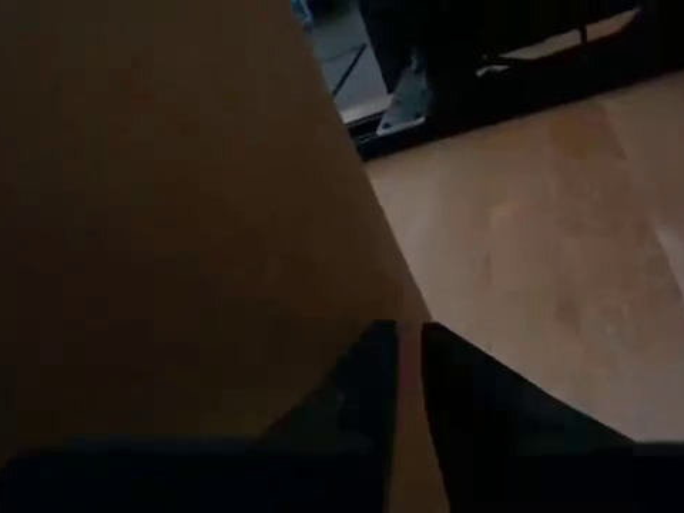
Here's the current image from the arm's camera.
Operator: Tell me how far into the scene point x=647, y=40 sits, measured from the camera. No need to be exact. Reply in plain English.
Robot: The camera is 0.35 metres from point x=647, y=40.
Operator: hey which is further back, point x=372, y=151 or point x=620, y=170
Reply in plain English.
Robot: Point x=372, y=151 is farther.
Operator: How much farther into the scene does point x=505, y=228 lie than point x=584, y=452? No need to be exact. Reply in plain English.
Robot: That's about 0.25 metres.
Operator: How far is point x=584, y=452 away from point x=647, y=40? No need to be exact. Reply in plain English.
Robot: They're about 0.42 metres apart.
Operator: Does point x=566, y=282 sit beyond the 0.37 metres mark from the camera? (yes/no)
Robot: no
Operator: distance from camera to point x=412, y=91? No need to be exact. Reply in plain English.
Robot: 0.47 metres or so.
